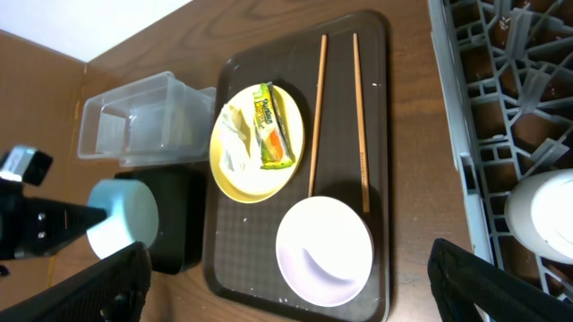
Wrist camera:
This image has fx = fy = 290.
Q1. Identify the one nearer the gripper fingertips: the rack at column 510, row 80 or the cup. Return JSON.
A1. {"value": "cup"}

